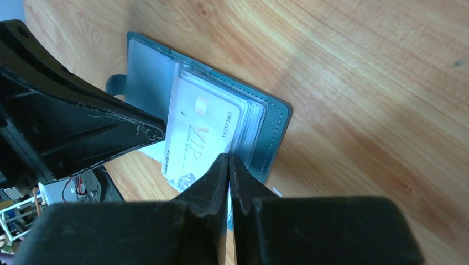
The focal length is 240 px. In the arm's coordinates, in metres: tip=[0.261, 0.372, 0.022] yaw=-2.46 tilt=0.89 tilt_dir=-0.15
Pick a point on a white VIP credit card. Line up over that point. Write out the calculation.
White VIP credit card: at (204, 116)
Where the gripper would land: (235, 154)
Error right in the image: about -0.015 m
Error up in the image: about 0.026 m
Image right, in the arm's axes = (cos(yaw), sin(yaw)) = (cos(-2.46), sin(-2.46)) = (-0.777, -0.630)
Image up, in the arm's axes = (-sin(yaw), cos(yaw)) = (0.630, -0.777)
Move = error right * image right + error up * image up = -0.015 * (-0.777, -0.630) + 0.026 * (0.630, -0.777) = (0.028, -0.011) m
New position = tip + move = (0.261, 0.372) + (0.028, -0.011) = (0.289, 0.361) m
Length of the move = sqrt(0.028^2 + (-0.011)^2) = 0.030 m
Lined up before the move (within 0.02 m)? 0.030 >= 0.02, so no
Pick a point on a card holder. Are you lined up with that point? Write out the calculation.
Card holder: at (157, 63)
Where the gripper would land: (235, 154)
Error right in the image: about -0.069 m
Error up in the image: about 0.060 m
Image right, in the arm's axes = (cos(yaw), sin(yaw)) = (cos(-2.46), sin(-2.46)) = (-0.777, -0.630)
Image up, in the arm's axes = (-sin(yaw), cos(yaw)) = (0.630, -0.777)
Move = error right * image right + error up * image up = -0.069 * (-0.777, -0.630) + 0.060 * (0.630, -0.777) = (0.091, -0.003) m
New position = tip + move = (0.261, 0.372) + (0.091, -0.003) = (0.352, 0.369) m
Length of the move = sqrt(0.091^2 + (-0.003)^2) = 0.091 m
Lined up (within 0.02 m)? 0.091 >= 0.02, so no
